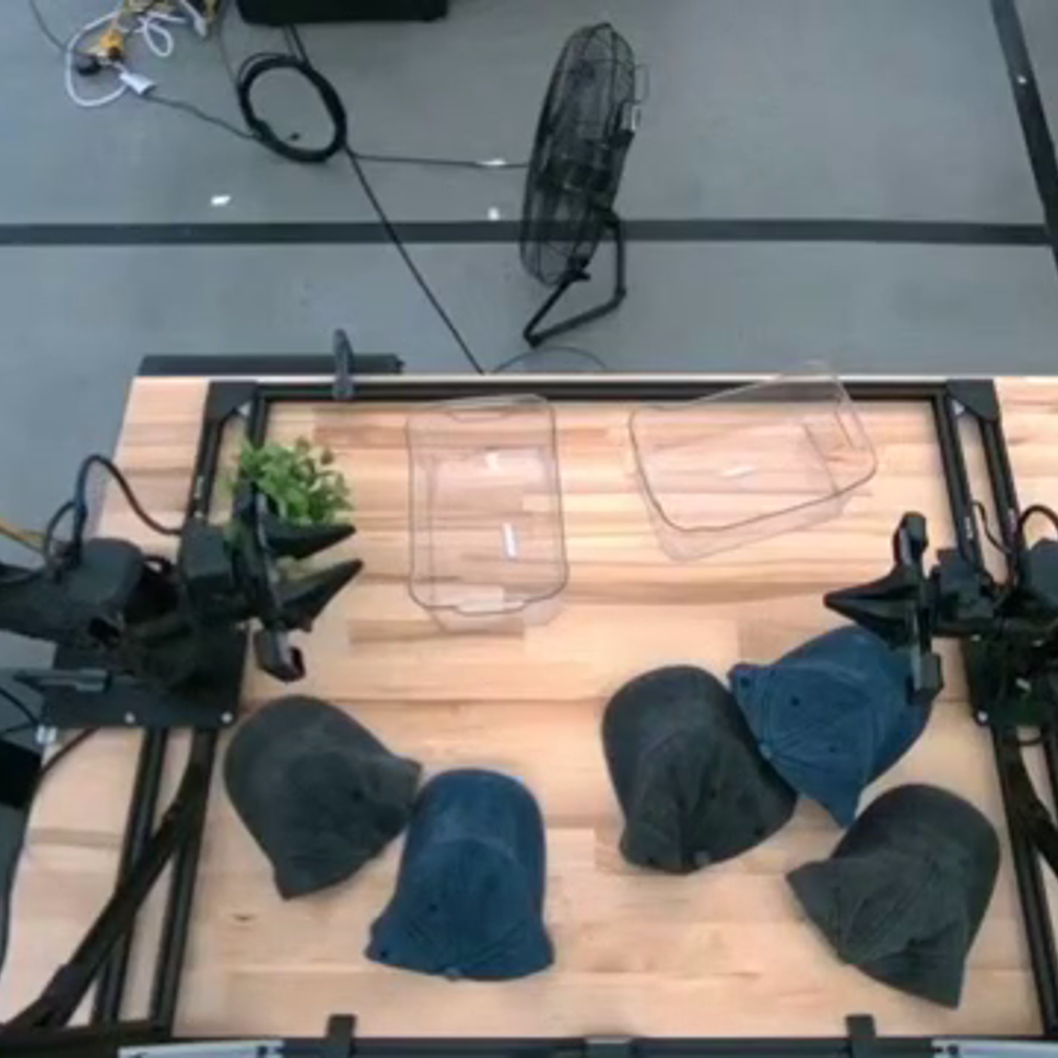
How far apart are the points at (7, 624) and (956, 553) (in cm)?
88.8
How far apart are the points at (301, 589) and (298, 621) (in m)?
0.028
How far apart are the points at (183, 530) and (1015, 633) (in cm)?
73.1
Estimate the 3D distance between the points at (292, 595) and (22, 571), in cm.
26.5
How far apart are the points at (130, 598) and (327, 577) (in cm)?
15.2
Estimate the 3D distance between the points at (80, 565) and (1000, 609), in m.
0.785
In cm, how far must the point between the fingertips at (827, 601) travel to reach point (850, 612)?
2.4
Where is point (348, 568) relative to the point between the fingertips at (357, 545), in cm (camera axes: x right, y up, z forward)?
-0.4, -2.0, -1.4
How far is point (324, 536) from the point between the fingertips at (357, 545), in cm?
3.1
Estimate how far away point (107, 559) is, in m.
0.732
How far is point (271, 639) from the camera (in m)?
0.758
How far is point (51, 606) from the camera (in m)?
0.815
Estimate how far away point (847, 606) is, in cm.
87.7
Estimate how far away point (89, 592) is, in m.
0.721
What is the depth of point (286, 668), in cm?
76.1
